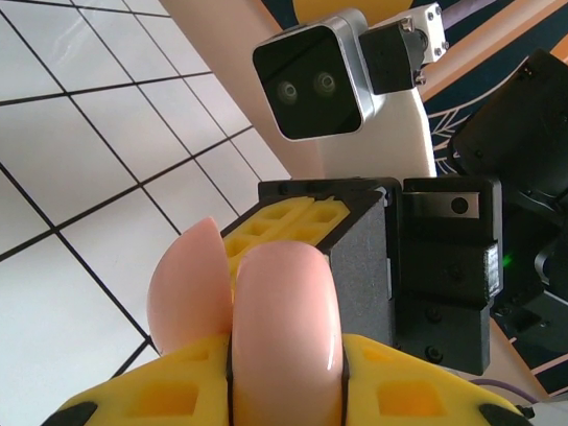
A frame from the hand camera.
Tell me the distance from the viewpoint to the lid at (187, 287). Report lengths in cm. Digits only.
8.9
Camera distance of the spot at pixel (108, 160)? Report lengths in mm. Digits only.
351
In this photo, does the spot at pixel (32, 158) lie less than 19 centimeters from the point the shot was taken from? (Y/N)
N.
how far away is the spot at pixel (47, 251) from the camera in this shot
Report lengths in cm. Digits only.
26.6
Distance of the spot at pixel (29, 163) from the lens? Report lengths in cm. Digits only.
28.9
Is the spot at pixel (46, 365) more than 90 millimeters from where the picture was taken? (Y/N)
Y.
